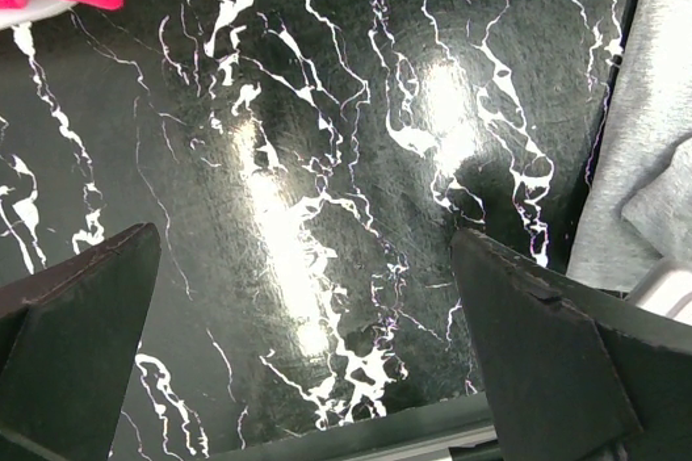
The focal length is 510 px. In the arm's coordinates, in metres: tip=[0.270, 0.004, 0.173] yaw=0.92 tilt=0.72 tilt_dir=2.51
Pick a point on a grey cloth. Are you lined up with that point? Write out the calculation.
Grey cloth: pixel (670, 100)
Where the gripper would land if lowered straight down: (312, 165)
Gap right in the image: about 0.208 m
Gap up in the image: about 0.043 m
Image right, in the arm's axes = (cos(yaw), sin(yaw)) = (cos(0.92), sin(0.92)) = (0.606, 0.796)
Image up, in the arm's axes = (-sin(yaw), cos(yaw)) = (-0.796, 0.606)
Move = gap right * image right + gap up * image up = 0.208 * (0.606, 0.796) + 0.043 * (-0.796, 0.606) = (0.092, 0.192) m
Target = tip + move = (0.270, 0.004) + (0.092, 0.192) = (0.362, 0.196) m
Distance to move = sqrt(0.092^2 + 0.192^2) = 0.213 m
Lined up (within 0.02 m)? 0.213 >= 0.02, so no
